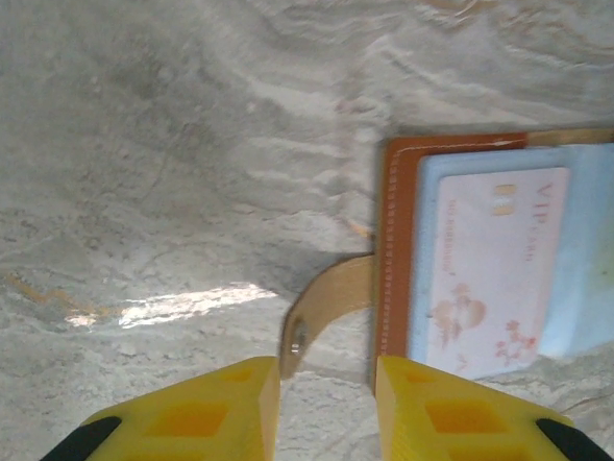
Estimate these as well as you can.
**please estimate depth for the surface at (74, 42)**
About 4.1 in from the camera.

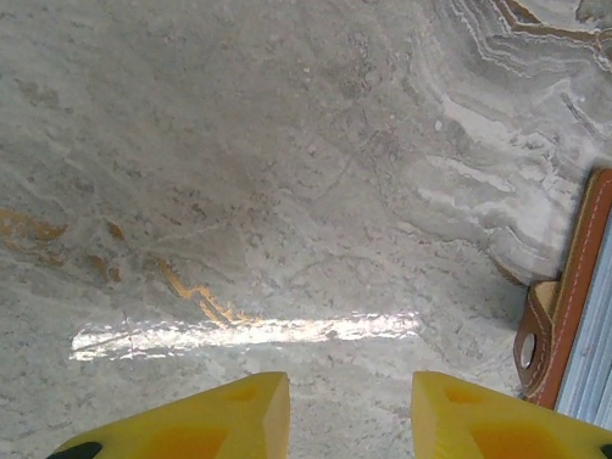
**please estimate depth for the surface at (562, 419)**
About 2.6 in from the camera.

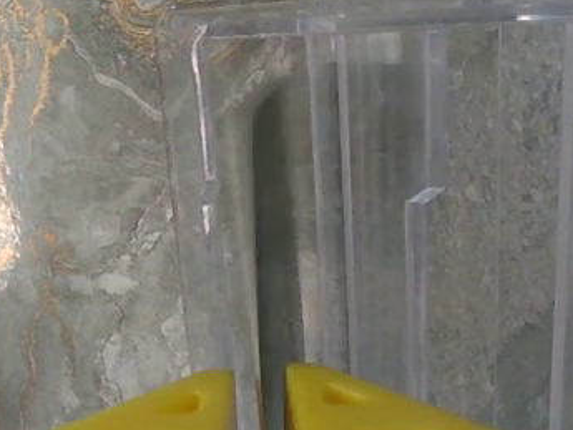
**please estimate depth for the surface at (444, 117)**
About 5.4 in from the camera.

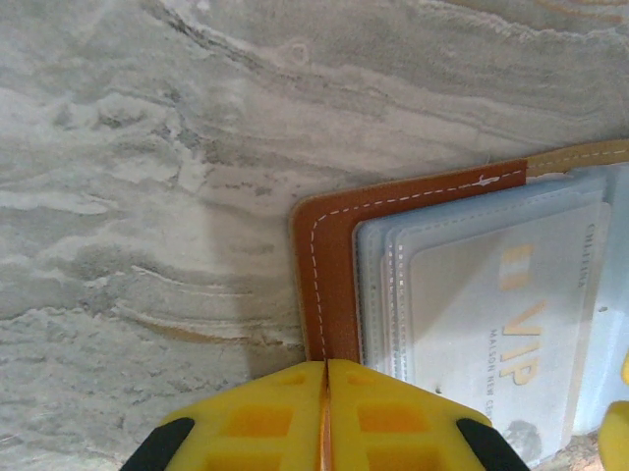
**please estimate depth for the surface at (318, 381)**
About 3.0 in from the camera.

